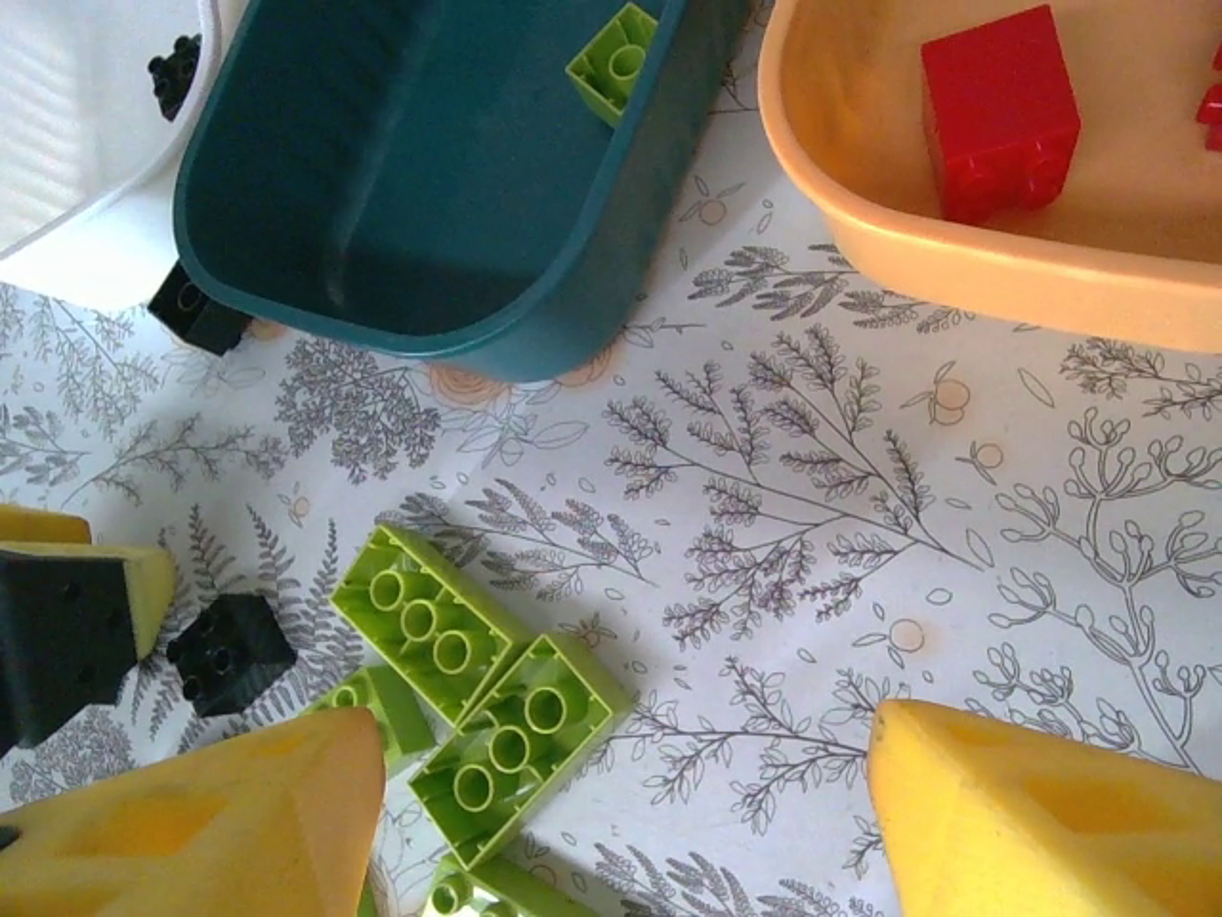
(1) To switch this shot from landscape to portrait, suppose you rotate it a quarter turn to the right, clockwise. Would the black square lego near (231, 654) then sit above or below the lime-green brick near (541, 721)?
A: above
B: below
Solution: A
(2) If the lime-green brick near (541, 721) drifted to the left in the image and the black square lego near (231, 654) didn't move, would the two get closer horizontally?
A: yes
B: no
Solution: A
